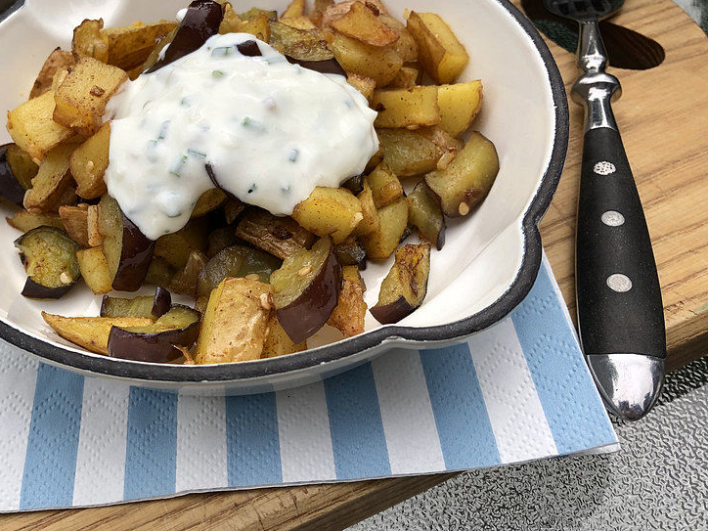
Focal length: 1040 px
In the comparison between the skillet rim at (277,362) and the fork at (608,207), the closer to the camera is the skillet rim.
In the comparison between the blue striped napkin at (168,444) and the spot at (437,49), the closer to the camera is the blue striped napkin at (168,444).
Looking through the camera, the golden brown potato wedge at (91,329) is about 34.1cm away.
